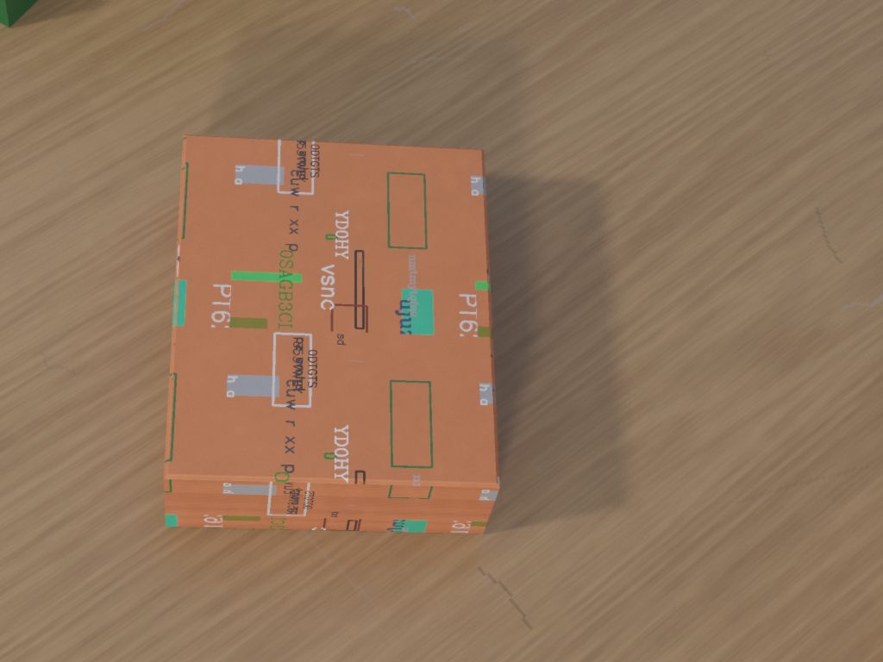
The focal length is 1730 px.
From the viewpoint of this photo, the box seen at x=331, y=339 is 37.6 cm away.
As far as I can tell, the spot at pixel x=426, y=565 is 38.2 cm from the camera.
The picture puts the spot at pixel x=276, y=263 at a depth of 38.4 cm.
